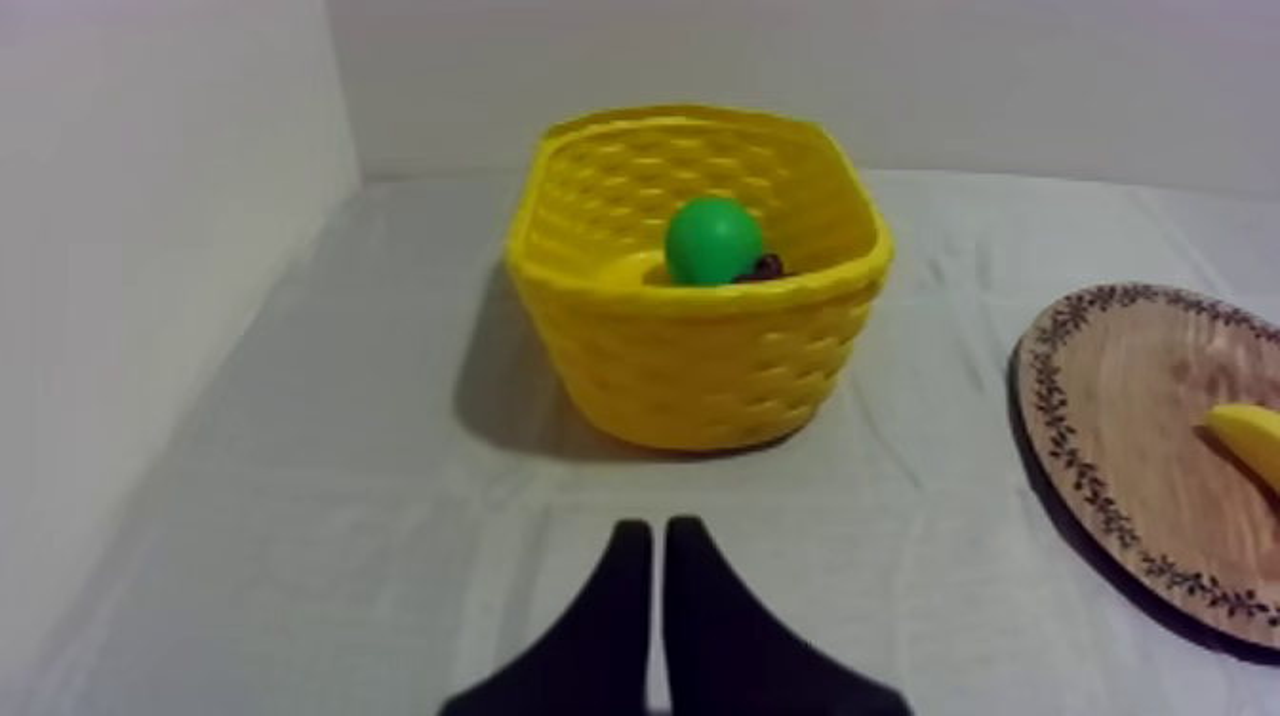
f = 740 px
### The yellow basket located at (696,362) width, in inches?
6.6

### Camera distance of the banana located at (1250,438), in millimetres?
318

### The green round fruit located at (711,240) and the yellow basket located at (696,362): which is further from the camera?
green round fruit

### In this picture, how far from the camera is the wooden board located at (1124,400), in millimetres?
376

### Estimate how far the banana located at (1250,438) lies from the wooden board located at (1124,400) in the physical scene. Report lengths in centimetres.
8.8

